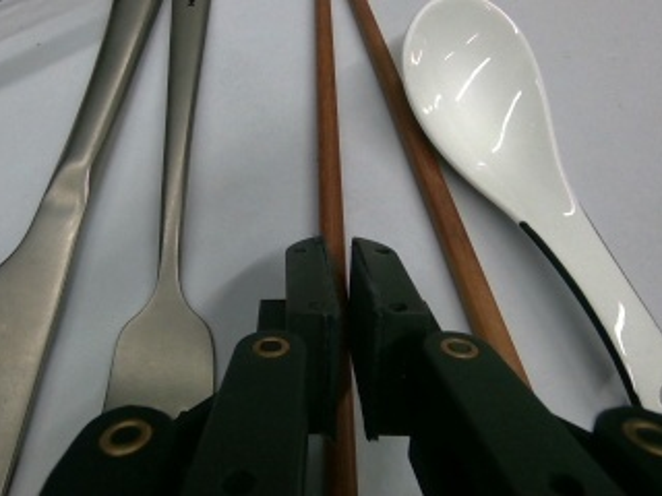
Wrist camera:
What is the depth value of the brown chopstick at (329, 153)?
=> 13.0 cm
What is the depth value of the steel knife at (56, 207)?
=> 11.0 cm
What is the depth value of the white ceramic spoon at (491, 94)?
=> 13.5 cm
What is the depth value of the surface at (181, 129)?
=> 12.6 cm
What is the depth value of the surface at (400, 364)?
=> 7.7 cm
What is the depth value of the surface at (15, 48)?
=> 12.8 cm
